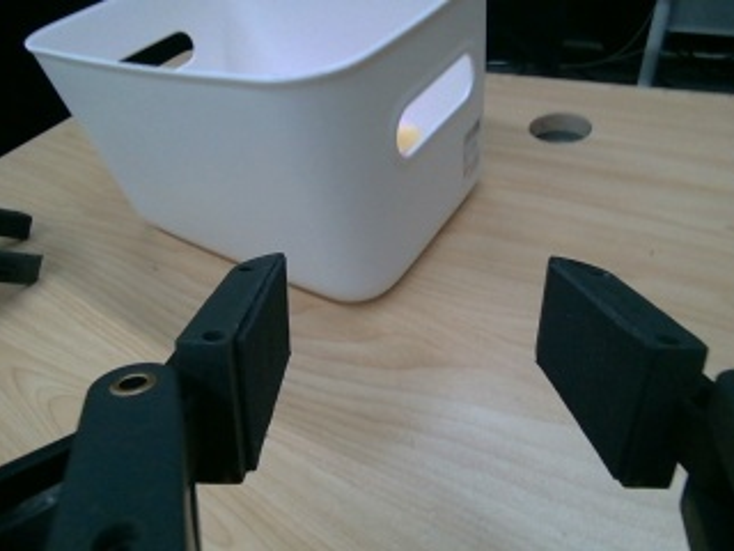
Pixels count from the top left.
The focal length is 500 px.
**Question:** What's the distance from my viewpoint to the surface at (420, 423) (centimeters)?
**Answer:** roughly 24.5 centimetres

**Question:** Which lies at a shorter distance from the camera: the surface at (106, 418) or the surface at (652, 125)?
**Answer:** the surface at (106, 418)

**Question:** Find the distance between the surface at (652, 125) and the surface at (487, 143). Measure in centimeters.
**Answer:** roughly 13.0 centimetres

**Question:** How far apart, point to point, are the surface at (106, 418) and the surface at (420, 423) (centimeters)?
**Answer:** roughly 20.0 centimetres

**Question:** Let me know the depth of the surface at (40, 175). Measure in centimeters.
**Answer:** roughly 51.1 centimetres

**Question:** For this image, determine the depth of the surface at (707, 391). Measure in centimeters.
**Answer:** roughly 7.3 centimetres

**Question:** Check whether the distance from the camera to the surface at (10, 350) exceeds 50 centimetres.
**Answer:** no

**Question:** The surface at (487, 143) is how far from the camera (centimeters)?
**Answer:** roughly 41.1 centimetres

